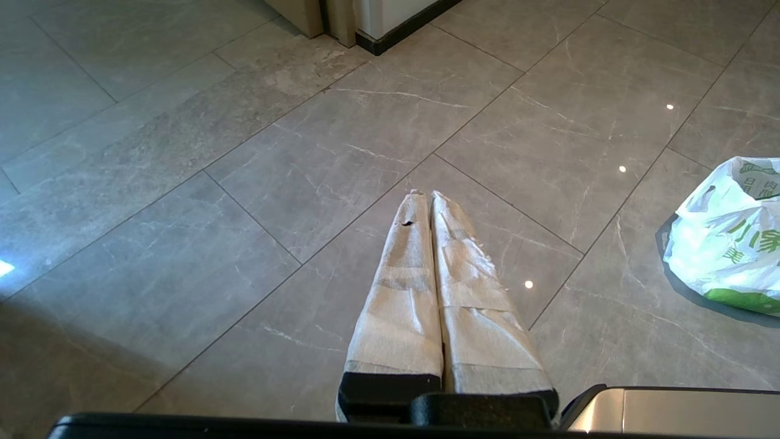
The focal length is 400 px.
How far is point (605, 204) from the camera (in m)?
0.884
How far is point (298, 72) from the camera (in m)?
1.145
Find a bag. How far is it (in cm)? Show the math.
Location: (730, 237)
Edge pixels: (721, 164), (721, 303)
Apparent span = 303 − 164 = 139 px
Real span ≈ 25.7 cm
Distance = focal length × real span / apparent span = 400 × 25.7 / 139 = 74.0 cm
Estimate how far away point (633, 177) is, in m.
0.925
